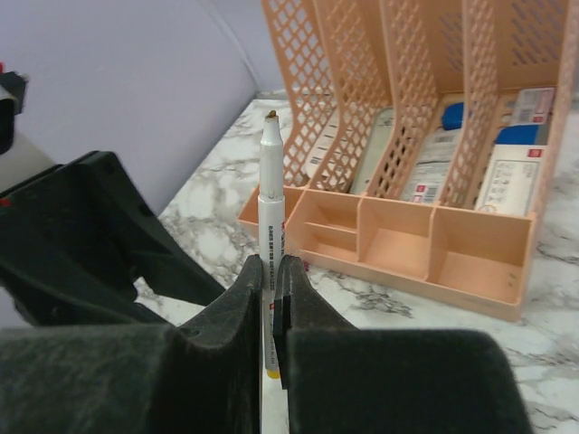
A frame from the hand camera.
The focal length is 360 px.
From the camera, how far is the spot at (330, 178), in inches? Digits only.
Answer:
19.1
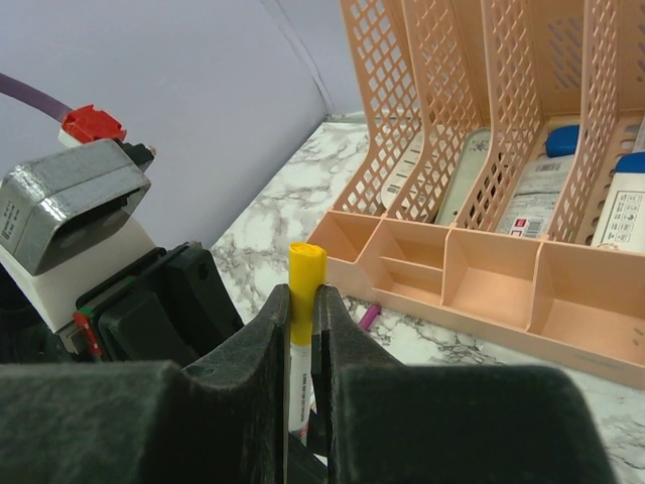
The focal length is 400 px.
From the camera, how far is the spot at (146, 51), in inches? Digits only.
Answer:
24.4
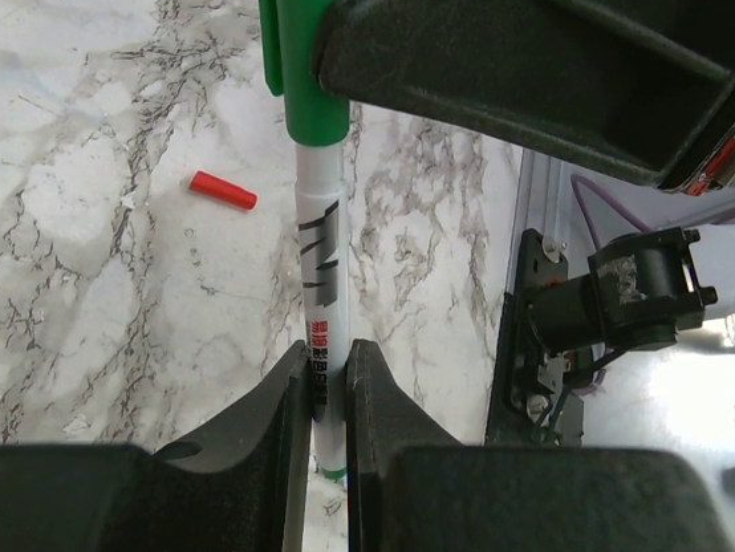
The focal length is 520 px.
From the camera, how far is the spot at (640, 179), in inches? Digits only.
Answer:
4.3
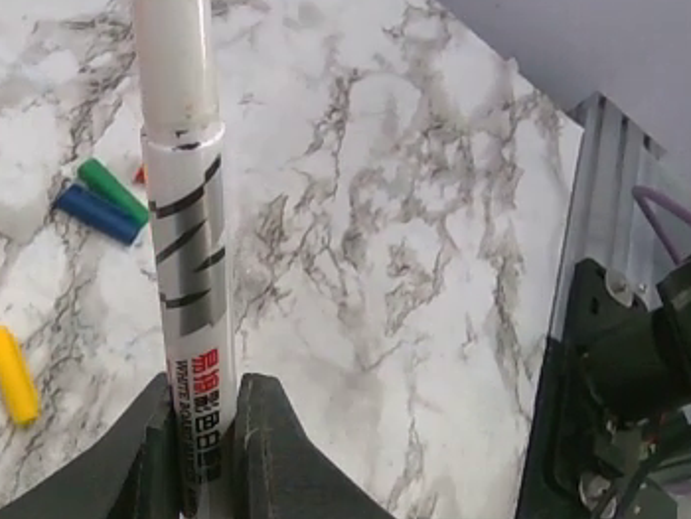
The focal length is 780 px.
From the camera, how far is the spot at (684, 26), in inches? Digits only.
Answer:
26.8
